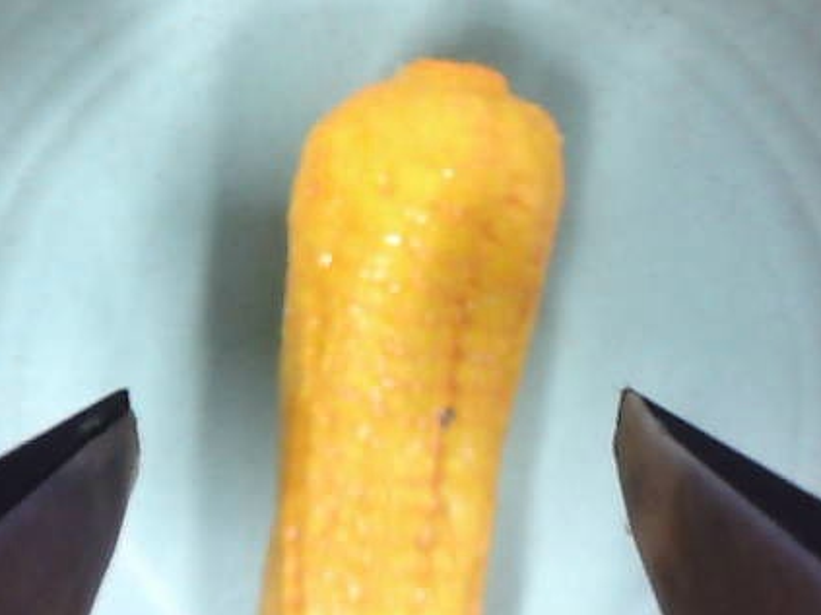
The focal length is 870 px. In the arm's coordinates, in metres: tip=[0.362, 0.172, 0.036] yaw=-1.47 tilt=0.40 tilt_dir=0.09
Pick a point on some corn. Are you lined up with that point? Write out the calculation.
Corn: at (412, 365)
Where the gripper would land: (377, 412)
Error right in the image ~ 0.004 m
Error up in the image ~ 0.009 m
Image right, in the arm's axes = (cos(yaw), sin(yaw)) = (cos(-1.47), sin(-1.47)) = (0.101, -0.995)
Image up, in the arm's axes = (-sin(yaw), cos(yaw)) = (0.995, 0.101)
Move = error right * image right + error up * image up = 0.004 * (0.101, -0.995) + 0.009 * (0.995, 0.101) = (0.009, -0.003) m
Goal = tip + move = (0.362, 0.172) + (0.009, -0.003) = (0.371, 0.169) m
Distance to move = sqrt(0.009**2 + (-0.003)**2) = 0.009 m
Lined up (within 0.02 m)? 0.009 < 0.02, so yes
